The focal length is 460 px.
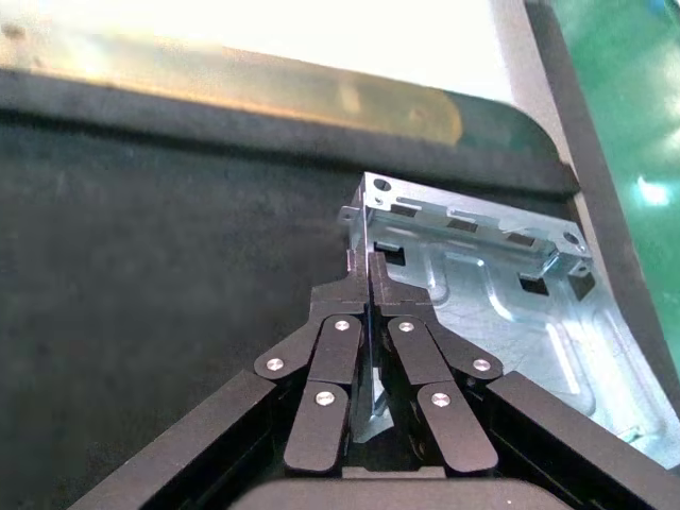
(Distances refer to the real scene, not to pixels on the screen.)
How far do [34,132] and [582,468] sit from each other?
0.645 ft

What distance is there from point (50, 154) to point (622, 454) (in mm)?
191

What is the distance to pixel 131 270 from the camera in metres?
0.160

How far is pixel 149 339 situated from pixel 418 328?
9.2 centimetres

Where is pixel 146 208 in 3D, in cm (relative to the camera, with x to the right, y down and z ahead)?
(-7.2, -1.7, 17.1)

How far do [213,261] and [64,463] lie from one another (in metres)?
0.078

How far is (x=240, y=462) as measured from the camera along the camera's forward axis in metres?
0.086

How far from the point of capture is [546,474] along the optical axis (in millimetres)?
84

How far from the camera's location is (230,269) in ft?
0.566

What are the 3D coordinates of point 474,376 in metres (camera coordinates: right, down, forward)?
(0.028, 0.025, 0.095)

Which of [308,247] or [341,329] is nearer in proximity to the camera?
[341,329]

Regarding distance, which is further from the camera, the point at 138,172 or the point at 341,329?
the point at 138,172

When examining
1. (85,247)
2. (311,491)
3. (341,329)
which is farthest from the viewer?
(85,247)

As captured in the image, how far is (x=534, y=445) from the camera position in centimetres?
8.4

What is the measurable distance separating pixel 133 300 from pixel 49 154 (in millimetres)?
65

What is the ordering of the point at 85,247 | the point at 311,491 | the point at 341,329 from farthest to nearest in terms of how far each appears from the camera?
the point at 85,247
the point at 341,329
the point at 311,491

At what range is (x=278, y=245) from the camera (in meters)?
0.184

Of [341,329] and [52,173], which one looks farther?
[52,173]

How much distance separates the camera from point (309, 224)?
7.59 inches

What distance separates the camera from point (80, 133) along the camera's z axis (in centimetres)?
17.5

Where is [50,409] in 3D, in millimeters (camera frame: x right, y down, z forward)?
(-86, 46, 135)

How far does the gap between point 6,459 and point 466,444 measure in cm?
12.8

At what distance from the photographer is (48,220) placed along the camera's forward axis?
0.518 feet
